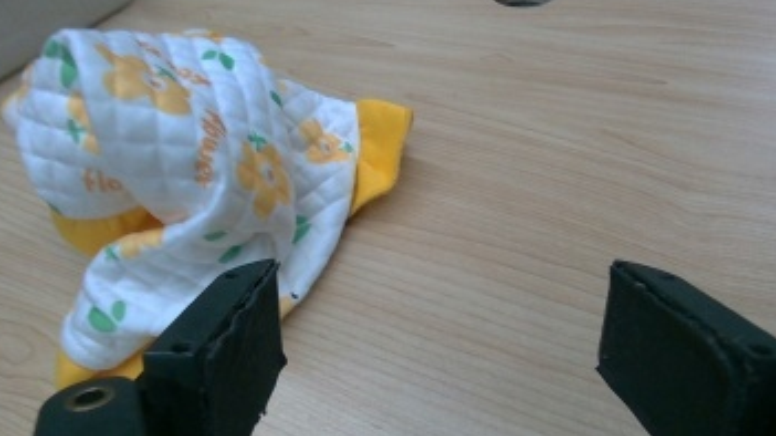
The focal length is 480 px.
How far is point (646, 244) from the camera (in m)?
0.207
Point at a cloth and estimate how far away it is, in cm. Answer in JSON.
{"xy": [206, 167], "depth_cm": 16.6}
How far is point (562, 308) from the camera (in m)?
0.191
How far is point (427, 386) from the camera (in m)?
0.177
